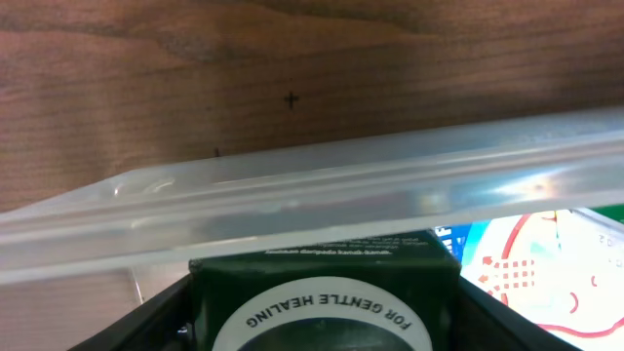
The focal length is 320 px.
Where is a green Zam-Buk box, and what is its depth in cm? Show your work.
Pixel: (352, 295)
Edges: (192, 291), (456, 291)
Span in pixels = 456 - 192 = 264 px
Physical span ≈ 6.2 cm
Distance = focal length × physical span / span in pixels = 320 × 6.2 / 264 = 7.5 cm
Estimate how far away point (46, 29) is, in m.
0.119
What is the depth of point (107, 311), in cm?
14.8
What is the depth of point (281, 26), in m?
0.121
